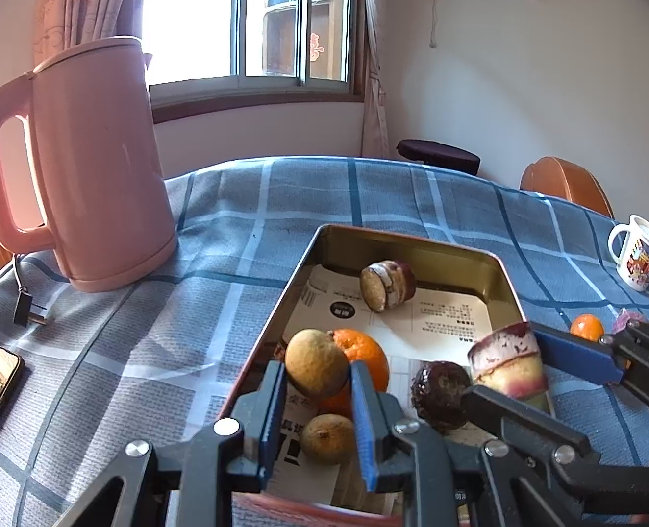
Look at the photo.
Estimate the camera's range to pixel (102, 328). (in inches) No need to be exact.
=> roughly 7 in
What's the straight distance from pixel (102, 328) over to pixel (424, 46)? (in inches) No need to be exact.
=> roughly 106 in
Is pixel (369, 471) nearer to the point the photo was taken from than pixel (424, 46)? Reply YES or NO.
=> YES
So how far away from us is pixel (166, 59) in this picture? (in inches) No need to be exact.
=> roughly 33 in
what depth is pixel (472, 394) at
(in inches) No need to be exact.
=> roughly 4 in
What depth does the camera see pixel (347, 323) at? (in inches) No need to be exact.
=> roughly 8 in
